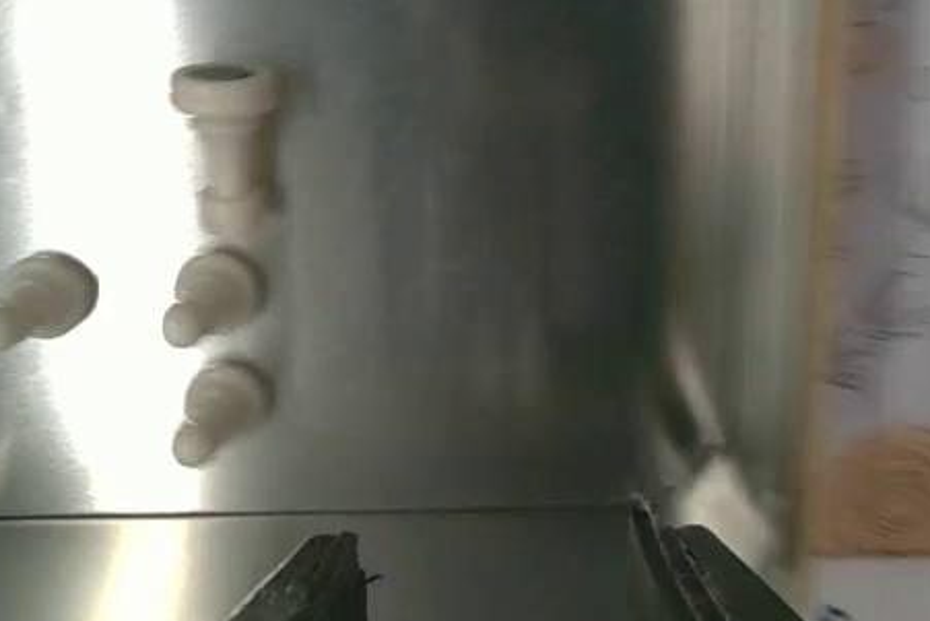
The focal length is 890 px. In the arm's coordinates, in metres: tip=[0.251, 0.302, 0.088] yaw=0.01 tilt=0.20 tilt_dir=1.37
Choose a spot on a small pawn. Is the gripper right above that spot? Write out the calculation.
Small pawn: at (48, 289)
Where the gripper would land: (505, 346)
Offset right in the image ≈ -0.083 m
Offset up in the image ≈ 0.015 m
Image right, in the arm's axes = (cos(yaw), sin(yaw)) = (cos(0.01), sin(0.01)) = (1.000, 0.010)
Image up, in the arm's axes = (-sin(yaw), cos(yaw)) = (-0.010, 1.000)
Move = offset right × image right + offset up × image up = -0.083 × (1.000, 0.010) + 0.015 × (-0.010, 1.000) = (-0.083, 0.014) m
Goal = tip + move = (0.251, 0.302) + (-0.083, 0.014) = (0.168, 0.316) m
Distance to move = √((-0.083)² + 0.014²) = 0.084 m
Lined up (within 0.02 m)? 0.084 ≥ 0.02, so no
